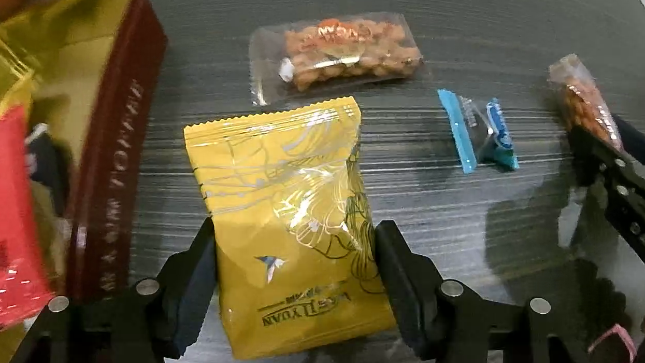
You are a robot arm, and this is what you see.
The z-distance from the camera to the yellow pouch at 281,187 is 0.105 m.
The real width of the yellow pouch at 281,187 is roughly 0.053 m.
